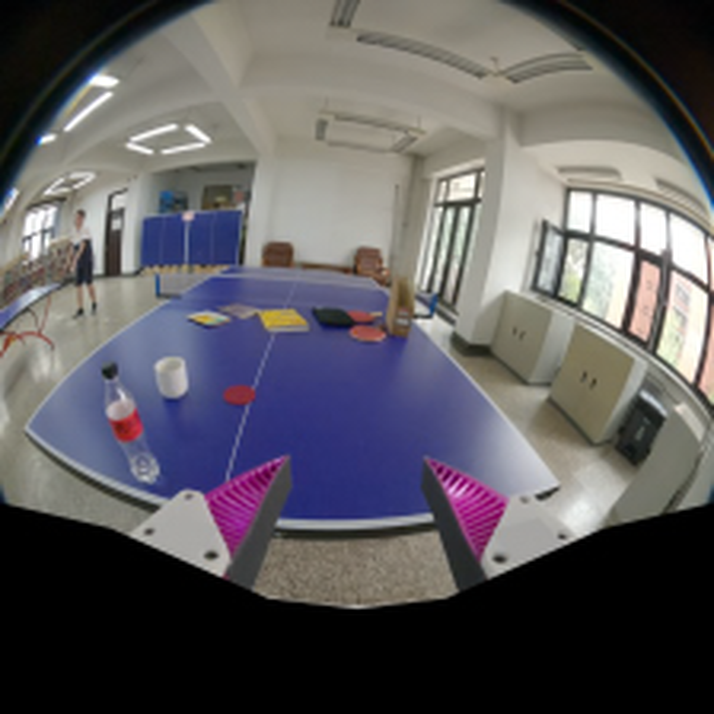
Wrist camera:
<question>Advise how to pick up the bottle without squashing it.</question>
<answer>Grip its sides gently, keeping it upright.</answer>
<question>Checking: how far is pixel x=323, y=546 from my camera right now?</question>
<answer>1.01 m</answer>
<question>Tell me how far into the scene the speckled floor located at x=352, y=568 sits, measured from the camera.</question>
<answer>0.92 m</answer>
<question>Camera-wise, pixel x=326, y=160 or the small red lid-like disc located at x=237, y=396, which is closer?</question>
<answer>the small red lid-like disc located at x=237, y=396</answer>
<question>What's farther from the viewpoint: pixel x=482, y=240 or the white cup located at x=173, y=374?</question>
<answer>pixel x=482, y=240</answer>
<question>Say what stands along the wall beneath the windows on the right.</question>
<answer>Pale cabinets with dark handles.</answer>
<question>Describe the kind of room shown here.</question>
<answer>An indoor table tennis room.</answer>
